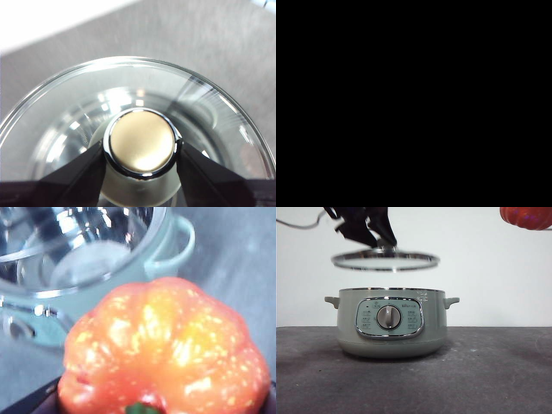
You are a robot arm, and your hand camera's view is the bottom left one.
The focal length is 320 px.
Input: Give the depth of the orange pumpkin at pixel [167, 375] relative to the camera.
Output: The camera is 98 mm from the orange pumpkin at pixel [167, 375].
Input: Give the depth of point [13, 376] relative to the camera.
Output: The camera is 435 mm from point [13, 376].
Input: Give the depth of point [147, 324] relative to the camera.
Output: The camera is 100 mm from point [147, 324].
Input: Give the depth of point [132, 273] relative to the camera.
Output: The camera is 332 mm from point [132, 273].
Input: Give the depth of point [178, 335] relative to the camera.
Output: The camera is 99 mm from point [178, 335].
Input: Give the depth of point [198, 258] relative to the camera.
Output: The camera is 485 mm from point [198, 258].
